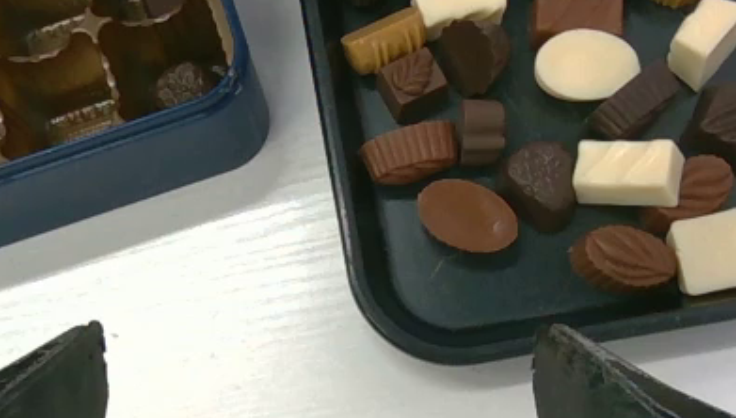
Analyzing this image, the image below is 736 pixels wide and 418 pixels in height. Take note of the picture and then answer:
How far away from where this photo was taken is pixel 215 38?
309 millimetres

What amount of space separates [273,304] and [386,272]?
0.146 ft

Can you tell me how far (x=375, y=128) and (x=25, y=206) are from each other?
0.444 feet

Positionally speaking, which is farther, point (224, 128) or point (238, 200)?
point (238, 200)

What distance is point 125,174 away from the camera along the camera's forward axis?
29.3 cm

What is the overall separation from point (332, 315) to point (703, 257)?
0.439 ft

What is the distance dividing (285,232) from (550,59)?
4.76 inches

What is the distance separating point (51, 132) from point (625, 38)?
0.763ft

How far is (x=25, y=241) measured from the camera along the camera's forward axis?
12.48 inches

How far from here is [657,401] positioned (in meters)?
0.104

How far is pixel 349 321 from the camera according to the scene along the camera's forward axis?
305 millimetres

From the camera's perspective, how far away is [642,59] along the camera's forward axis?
13.02 inches

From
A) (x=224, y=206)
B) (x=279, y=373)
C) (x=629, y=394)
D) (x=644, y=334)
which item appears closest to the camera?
(x=629, y=394)

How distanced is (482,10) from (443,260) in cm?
9.9

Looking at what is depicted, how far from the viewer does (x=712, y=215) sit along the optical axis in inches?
11.59

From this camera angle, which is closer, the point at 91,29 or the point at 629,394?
the point at 629,394

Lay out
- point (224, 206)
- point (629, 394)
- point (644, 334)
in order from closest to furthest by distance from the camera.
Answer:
point (629, 394), point (644, 334), point (224, 206)

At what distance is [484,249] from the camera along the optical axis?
296 mm

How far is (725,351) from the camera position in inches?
11.75

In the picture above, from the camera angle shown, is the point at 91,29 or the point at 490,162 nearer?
the point at 91,29

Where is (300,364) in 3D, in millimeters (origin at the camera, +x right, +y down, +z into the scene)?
(-26, 58, 300)

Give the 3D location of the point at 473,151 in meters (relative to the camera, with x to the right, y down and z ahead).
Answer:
(0.038, -0.021, 0.304)

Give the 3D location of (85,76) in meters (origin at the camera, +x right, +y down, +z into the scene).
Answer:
(-0.109, -0.051, 0.311)
